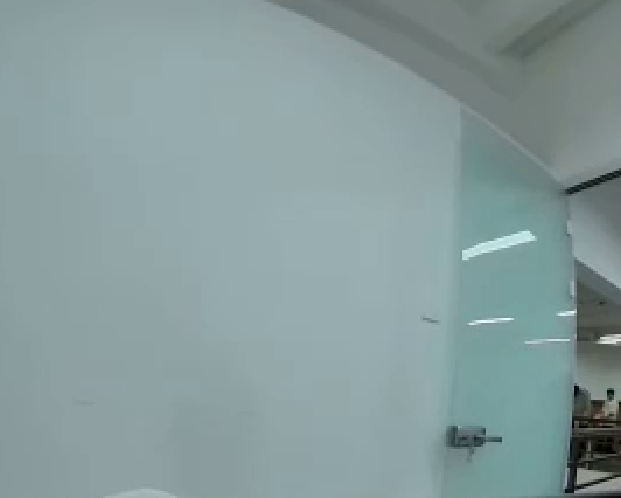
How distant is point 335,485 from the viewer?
0.905 m

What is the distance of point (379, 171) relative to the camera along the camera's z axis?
127.9 cm

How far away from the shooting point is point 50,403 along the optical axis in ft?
2.337

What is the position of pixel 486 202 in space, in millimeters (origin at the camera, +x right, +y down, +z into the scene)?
(715, -218, 1381)

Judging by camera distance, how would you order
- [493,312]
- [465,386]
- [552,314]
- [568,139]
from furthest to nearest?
[568,139], [552,314], [493,312], [465,386]

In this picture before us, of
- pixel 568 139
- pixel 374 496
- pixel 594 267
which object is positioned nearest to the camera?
pixel 374 496

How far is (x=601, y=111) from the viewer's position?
1600 millimetres

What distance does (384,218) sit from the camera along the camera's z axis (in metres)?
1.231

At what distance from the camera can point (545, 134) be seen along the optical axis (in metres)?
1.902

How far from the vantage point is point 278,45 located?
1.258 m

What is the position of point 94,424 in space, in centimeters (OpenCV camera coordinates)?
(-54.7, 39.9, 73.5)

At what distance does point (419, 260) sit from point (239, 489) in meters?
0.960

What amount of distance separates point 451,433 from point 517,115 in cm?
209.6

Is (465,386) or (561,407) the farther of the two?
(561,407)

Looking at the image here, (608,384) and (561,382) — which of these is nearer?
(561,382)

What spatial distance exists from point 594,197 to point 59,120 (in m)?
3.038

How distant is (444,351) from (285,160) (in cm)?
86.2

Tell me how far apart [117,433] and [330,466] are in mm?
609

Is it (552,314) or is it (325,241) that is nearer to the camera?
(325,241)

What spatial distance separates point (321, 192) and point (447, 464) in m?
0.997

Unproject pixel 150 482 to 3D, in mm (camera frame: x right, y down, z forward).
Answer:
(-427, 565, 733)

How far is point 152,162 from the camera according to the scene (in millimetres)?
980

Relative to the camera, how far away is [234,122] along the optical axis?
1108 mm
